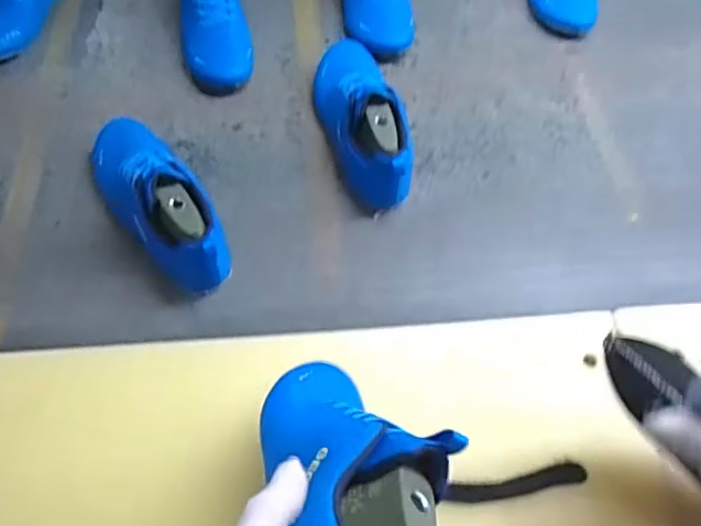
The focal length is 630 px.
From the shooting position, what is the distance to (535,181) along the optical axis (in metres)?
0.755

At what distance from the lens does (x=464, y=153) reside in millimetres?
783

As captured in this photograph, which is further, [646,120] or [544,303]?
[646,120]

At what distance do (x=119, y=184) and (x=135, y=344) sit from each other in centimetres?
19.6

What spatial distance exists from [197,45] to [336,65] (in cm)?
19.6

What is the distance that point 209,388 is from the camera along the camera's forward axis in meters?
0.618

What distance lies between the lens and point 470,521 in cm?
49.7

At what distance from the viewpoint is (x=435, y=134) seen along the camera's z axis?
0.802m

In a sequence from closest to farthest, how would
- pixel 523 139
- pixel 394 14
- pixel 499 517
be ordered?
pixel 499 517
pixel 523 139
pixel 394 14

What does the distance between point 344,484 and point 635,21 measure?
894mm

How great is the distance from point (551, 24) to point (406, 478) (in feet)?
2.543

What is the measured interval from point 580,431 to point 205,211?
0.411 m

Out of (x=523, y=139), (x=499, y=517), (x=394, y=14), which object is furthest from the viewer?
(x=394, y=14)

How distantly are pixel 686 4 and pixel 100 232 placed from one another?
942mm

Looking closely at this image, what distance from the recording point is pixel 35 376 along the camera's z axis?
0.584 m

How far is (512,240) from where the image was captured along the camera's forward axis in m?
0.706

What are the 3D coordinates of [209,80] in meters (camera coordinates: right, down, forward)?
(-0.188, -0.243, 0.842)

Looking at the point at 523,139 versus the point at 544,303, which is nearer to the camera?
the point at 544,303

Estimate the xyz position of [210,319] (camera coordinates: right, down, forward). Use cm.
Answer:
(-14.6, 5.9, 65.7)

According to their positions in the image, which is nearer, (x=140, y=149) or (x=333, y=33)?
(x=140, y=149)

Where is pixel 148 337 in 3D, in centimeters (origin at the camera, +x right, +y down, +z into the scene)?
(-20.4, 7.5, 63.5)

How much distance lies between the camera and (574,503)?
1.645 ft

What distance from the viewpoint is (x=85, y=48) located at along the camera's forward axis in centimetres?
90.5
